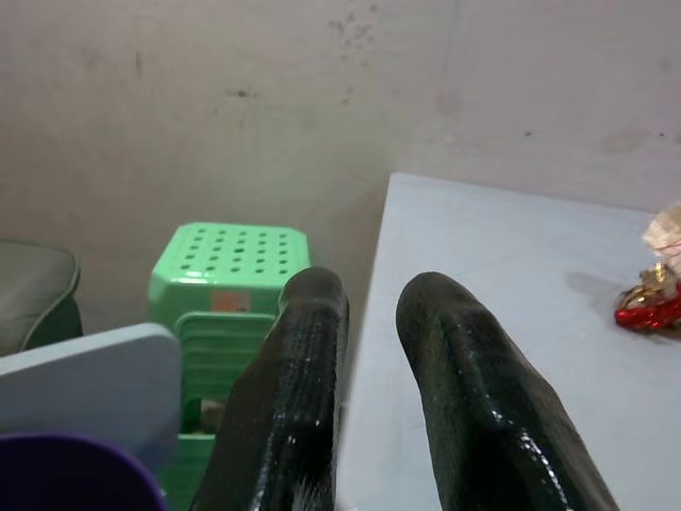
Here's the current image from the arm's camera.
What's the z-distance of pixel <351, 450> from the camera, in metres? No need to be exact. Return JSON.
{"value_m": 0.22}

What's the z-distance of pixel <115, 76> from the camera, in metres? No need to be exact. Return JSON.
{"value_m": 0.87}

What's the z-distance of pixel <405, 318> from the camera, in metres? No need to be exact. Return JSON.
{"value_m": 0.10}

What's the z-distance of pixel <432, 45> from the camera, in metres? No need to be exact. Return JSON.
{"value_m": 0.81}

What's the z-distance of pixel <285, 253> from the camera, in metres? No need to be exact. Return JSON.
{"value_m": 0.78}

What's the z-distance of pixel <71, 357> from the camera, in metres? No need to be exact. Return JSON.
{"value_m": 0.41}

